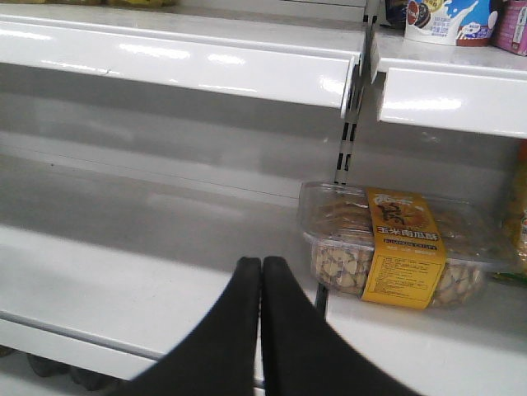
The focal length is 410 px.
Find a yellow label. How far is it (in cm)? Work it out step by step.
Location: (410, 255)
Endpoints: (375, 247), (445, 250)
Apparent size = sqrt((445 - 375)^2 + (250 - 247)^2) = 70 px
Real size: about 7.4 cm
Distance = focal length * real size / apparent size = 410 * 7.4 / 70 = 43.3 cm
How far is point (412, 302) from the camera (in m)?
0.471
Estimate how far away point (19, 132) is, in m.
0.796
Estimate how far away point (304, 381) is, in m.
0.062
